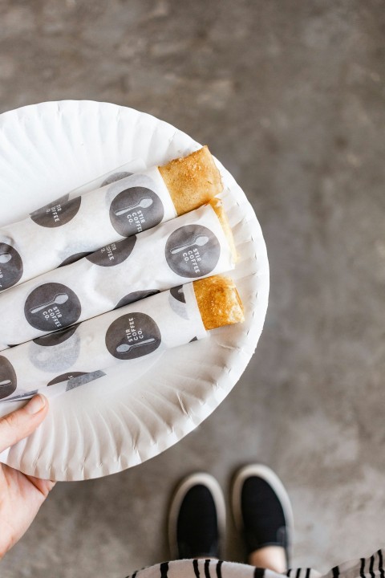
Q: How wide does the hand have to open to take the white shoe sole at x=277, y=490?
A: approximately 97 mm
